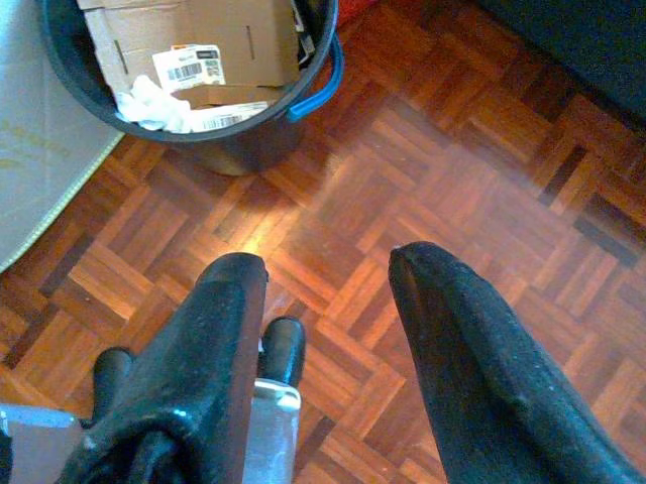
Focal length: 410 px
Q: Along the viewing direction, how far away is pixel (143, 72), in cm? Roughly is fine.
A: About 47 centimetres.
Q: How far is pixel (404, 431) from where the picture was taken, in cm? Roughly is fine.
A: About 65 centimetres.
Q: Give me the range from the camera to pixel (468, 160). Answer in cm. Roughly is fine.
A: About 69 centimetres.
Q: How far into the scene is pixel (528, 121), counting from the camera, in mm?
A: About 689 millimetres.
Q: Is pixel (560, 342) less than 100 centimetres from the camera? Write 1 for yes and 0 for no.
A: 1
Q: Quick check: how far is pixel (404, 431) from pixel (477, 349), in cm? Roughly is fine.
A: About 67 centimetres.
